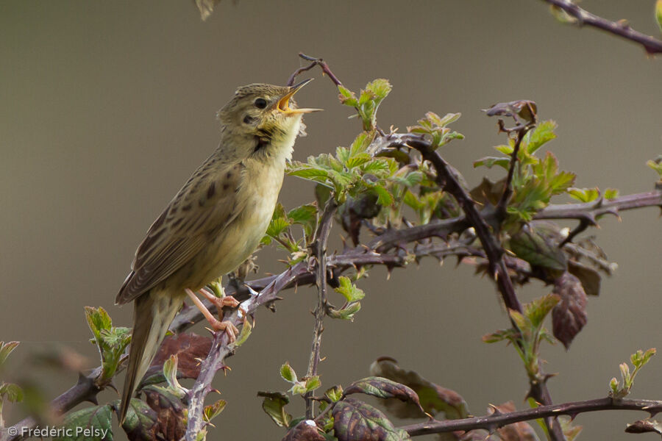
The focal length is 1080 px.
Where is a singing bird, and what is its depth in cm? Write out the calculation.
Pixel: (212, 220)
Opposite edges: (121, 420), (310, 79)
Span in pixels = √((310 - 121)² + (420 - 79)²) = 390 px
Real span ≈ 14.8 cm
Distance from the camera = focal length × real span / span in pixels = 1080 × 14.8 / 390 = 41.0 cm
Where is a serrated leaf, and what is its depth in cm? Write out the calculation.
Pixel: (422, 390)
Opposite edges: (370, 369), (466, 416)
Span in pixels = √((466 - 370)² + (416 - 369)²) = 107 px
Real span ≈ 3.3 cm
Distance from the camera = focal length × real span / span in pixels = 1080 × 3.3 / 107 = 33.3 cm
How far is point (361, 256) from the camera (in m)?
0.333
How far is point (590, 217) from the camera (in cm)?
35.0
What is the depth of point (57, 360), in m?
0.184
